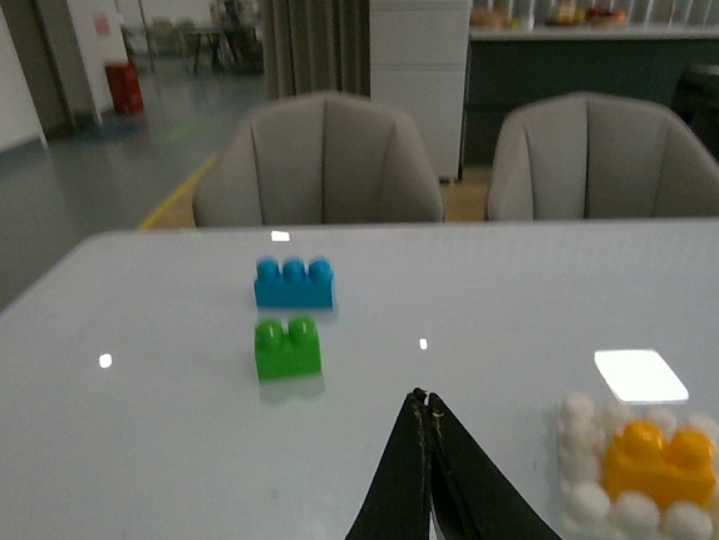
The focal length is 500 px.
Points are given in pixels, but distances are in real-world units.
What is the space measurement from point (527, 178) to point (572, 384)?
0.592m

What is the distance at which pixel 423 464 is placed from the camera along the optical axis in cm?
7.7

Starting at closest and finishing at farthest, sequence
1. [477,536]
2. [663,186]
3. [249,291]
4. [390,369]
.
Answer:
1. [477,536]
2. [390,369]
3. [249,291]
4. [663,186]

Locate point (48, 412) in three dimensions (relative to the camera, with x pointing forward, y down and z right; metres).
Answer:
(0.479, 0.138, -0.301)

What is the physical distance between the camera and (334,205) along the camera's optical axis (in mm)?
1037

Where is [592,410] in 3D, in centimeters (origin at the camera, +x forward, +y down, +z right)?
(41.9, 11.9, 19.9)

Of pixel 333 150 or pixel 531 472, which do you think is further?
pixel 333 150

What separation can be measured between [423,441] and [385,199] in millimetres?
916

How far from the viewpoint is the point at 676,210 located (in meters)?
0.970

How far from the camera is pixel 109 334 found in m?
0.595

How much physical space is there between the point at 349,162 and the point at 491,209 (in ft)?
0.964

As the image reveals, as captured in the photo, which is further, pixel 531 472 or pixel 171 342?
pixel 171 342

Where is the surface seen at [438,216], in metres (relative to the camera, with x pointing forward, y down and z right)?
(0.940, -0.099, 0.148)

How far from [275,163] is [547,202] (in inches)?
21.92

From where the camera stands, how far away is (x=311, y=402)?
475mm

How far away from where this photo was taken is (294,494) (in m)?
0.381

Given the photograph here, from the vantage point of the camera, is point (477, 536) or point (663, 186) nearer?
point (477, 536)

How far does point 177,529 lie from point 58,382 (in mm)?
252

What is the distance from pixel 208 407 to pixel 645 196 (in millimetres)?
926

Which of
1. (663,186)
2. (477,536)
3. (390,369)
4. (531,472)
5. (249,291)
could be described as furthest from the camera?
(663,186)

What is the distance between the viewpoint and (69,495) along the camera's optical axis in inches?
15.43

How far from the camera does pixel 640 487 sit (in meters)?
0.345

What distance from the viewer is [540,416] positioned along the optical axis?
1.476 feet
